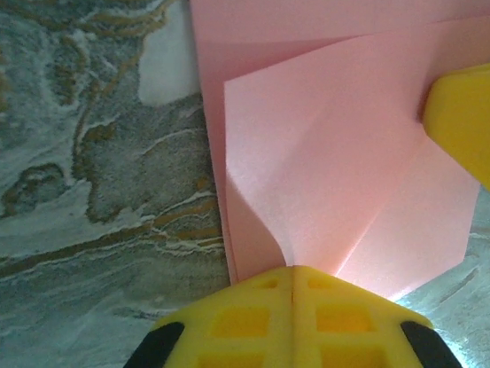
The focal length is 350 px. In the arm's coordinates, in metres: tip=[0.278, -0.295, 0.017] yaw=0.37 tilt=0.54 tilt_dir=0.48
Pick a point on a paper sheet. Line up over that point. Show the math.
Paper sheet: pixel (352, 165)
Going straight down, the gripper lands at: (286, 282)
Error right in the picture ≈ 0.019 m
Error up in the picture ≈ 0.031 m
Picture right, in the arm's axes = (cos(yaw), sin(yaw)) = (cos(0.37), sin(0.37)) = (0.932, 0.362)
Picture up, in the arm's axes = (-sin(yaw), cos(yaw)) = (-0.362, 0.932)
Move = error right × picture right + error up × picture up = 0.019 × (0.932, 0.362) + 0.031 × (-0.362, 0.932) = (0.006, 0.036) m
New position = tip + move = (0.278, -0.295) + (0.006, 0.036) = (0.284, -0.259) m
Length of the move = √(0.006² + 0.036²) = 0.036 m
Lined up already (within 0.02 m)? 0.036 ≥ 0.02, so no
